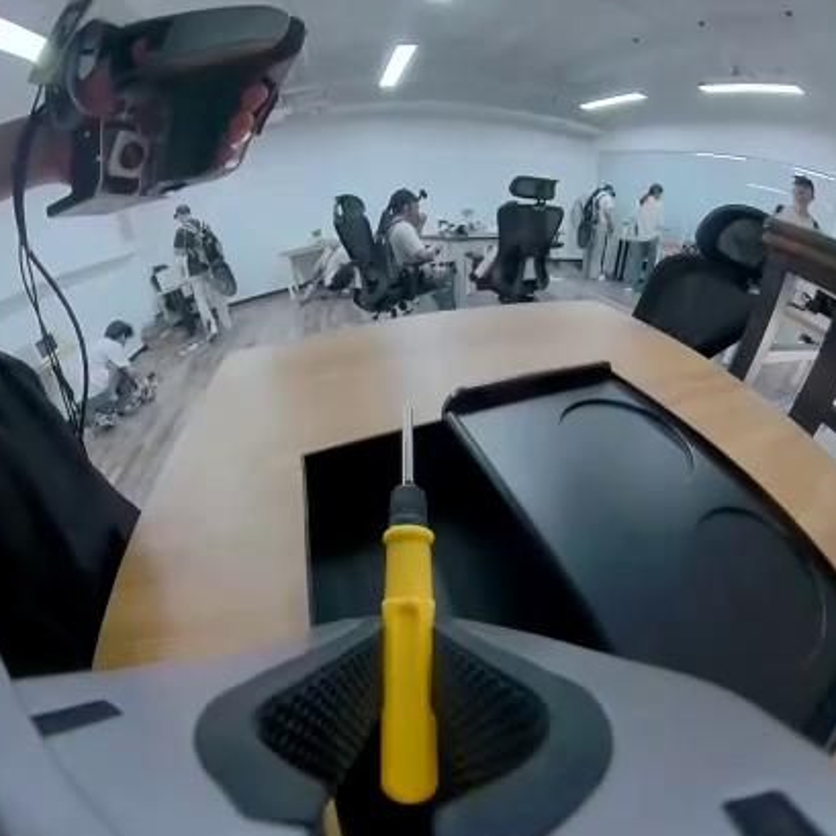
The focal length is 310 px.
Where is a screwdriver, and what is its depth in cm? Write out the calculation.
Position in the image: (407, 620)
Edges: (383, 607), (434, 607)
Span in the image = 434 − 383 = 51 px
Physical span ≈ 1.9 cm
Depth = focal length × physical span / span in the image = 310 × 1.9 / 51 = 11.5 cm
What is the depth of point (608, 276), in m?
4.016
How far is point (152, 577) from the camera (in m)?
0.192
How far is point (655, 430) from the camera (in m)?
0.165
